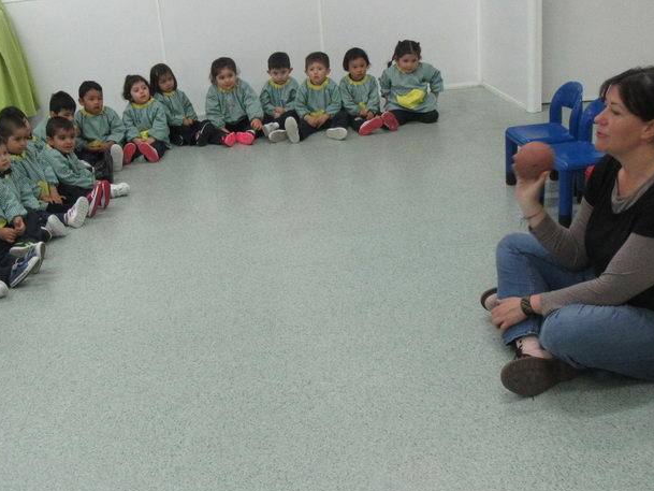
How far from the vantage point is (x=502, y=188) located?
384cm

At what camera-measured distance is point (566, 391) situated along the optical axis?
88.8 inches

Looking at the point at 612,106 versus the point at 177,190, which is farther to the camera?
the point at 177,190

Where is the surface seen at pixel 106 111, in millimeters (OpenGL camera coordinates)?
(-1326, 808, -4814)

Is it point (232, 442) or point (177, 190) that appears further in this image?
point (177, 190)

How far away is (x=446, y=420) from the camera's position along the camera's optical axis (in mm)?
2169

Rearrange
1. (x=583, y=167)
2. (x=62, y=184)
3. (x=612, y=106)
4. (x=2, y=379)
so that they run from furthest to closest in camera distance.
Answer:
(x=62, y=184), (x=583, y=167), (x=2, y=379), (x=612, y=106)

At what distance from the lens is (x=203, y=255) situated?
3.33m

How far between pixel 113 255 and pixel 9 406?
1157 millimetres

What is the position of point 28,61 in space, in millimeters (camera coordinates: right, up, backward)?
(-2031, 1249, -5373)

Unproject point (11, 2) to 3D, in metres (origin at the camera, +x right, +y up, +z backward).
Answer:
(-2.11, 1.62, -5.24)

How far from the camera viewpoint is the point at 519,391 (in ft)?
7.32

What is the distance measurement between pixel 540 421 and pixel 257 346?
879mm

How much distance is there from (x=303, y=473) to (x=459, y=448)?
384mm

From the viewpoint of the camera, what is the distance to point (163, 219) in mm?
3801

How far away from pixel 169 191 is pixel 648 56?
2998 millimetres

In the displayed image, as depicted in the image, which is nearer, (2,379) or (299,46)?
(2,379)

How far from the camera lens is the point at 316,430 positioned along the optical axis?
2.16 metres

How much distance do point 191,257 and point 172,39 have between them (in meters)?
2.64

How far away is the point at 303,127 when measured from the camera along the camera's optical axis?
5.00m

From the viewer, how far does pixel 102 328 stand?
278cm

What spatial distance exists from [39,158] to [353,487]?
2.68m

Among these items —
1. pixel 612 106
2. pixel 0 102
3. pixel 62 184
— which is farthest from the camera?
pixel 0 102
